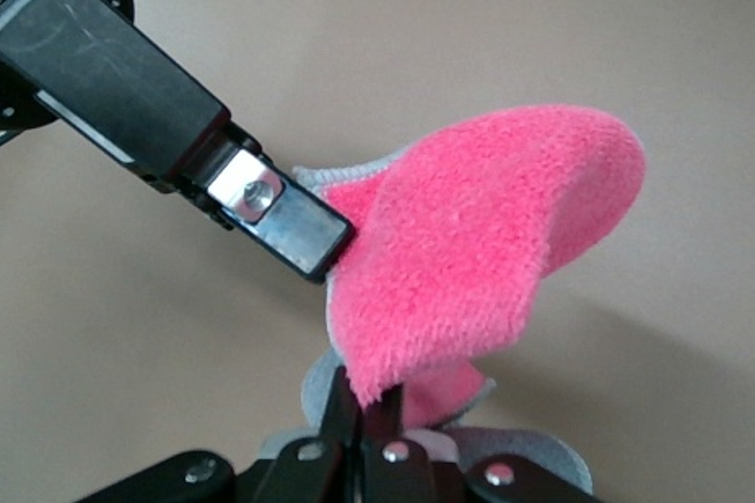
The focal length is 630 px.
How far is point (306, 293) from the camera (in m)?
0.565
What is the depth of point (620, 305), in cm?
47.4
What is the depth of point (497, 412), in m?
0.486
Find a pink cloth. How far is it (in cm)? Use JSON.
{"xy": [490, 223], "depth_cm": 15.4}
